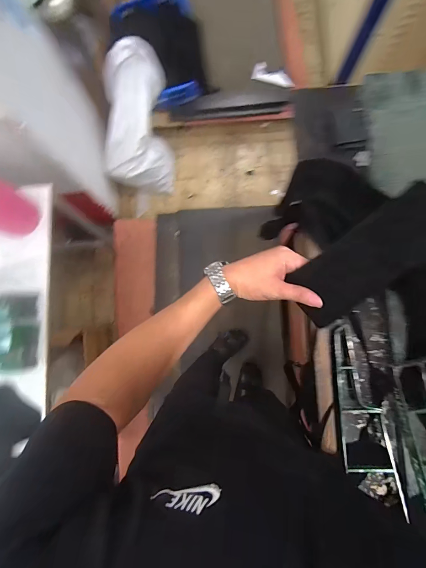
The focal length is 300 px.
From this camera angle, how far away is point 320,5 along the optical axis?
1.615m

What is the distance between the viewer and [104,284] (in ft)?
5.432

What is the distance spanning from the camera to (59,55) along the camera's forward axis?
1282mm

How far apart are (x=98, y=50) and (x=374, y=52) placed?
1.161 metres

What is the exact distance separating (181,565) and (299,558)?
76 millimetres

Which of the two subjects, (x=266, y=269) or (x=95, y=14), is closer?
(x=266, y=269)

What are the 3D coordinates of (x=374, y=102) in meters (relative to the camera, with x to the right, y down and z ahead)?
(0.333, -0.376, 0.621)

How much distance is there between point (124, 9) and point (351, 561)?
1.973 meters

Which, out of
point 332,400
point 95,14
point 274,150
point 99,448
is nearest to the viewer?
point 99,448

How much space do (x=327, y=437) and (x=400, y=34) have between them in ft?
4.816

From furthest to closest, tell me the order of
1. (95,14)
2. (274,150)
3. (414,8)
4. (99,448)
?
(274,150), (95,14), (414,8), (99,448)

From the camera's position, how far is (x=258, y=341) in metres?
1.419

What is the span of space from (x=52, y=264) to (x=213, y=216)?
33.49 inches

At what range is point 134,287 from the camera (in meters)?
1.691

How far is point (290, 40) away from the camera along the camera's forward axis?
169.6cm

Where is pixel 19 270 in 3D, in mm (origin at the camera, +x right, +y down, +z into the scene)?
(-577, -39, 895)

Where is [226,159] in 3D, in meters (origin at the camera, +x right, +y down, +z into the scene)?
(0.078, -0.717, 1.734)

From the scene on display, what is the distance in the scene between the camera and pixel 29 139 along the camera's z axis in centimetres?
106.8

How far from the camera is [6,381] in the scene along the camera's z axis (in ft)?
3.020

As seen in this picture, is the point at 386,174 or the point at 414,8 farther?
the point at 414,8

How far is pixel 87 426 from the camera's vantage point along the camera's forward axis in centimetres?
31.2

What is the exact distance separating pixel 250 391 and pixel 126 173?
3.885ft

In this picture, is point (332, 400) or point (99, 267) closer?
point (332, 400)
